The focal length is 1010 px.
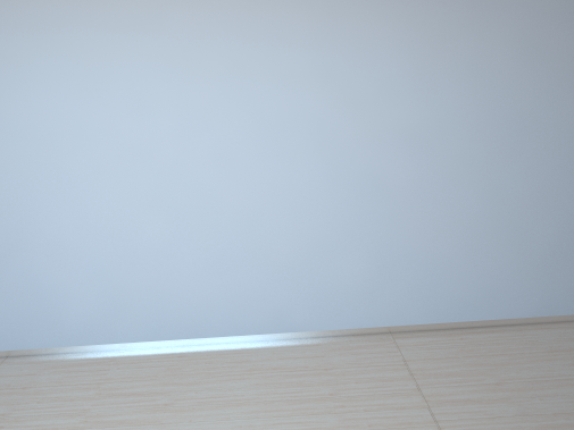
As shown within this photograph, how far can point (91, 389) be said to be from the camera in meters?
5.41

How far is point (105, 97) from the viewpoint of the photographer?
601 centimetres

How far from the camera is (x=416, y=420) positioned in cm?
465

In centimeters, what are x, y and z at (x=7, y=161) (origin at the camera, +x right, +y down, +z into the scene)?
(-170, -32, 604)

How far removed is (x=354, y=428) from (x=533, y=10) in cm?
284

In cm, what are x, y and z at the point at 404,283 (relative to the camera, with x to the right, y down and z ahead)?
(71, 42, 620)

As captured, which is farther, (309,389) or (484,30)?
(484,30)

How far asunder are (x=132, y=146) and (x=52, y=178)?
20.7 inches

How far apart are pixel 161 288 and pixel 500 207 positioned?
2.12 meters

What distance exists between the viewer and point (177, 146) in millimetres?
6059

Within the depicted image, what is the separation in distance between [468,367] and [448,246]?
0.97 metres

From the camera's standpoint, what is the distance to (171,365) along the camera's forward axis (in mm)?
5788

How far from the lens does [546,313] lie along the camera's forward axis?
625 cm

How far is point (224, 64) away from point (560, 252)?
7.66ft

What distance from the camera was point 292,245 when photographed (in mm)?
6157

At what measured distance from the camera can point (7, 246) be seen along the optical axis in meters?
6.11

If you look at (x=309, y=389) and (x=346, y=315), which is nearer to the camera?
(x=309, y=389)

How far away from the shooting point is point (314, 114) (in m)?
6.05

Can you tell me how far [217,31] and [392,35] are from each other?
40.9 inches

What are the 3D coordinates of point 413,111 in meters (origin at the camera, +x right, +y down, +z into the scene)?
(0.75, -0.62, 6.07)
